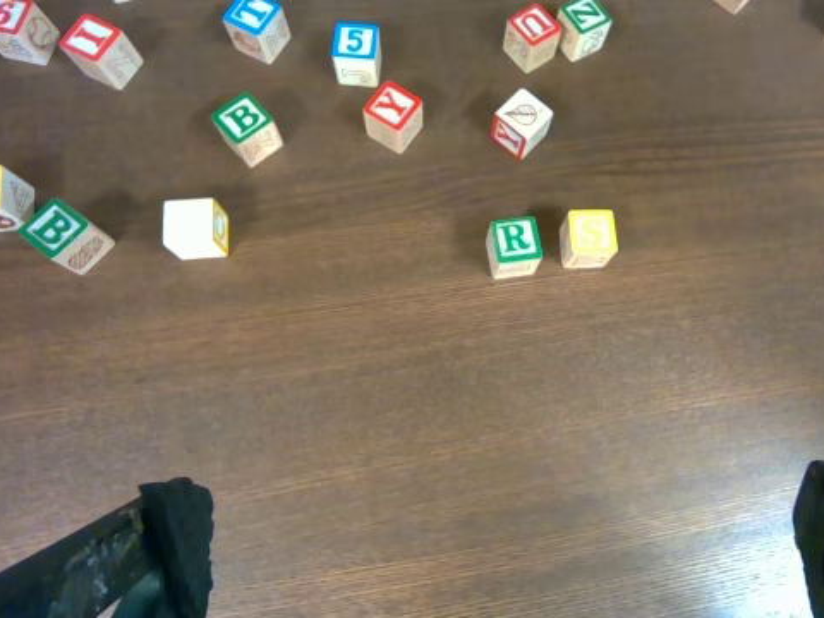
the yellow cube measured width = 37 millimeters
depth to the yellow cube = 364 millimeters
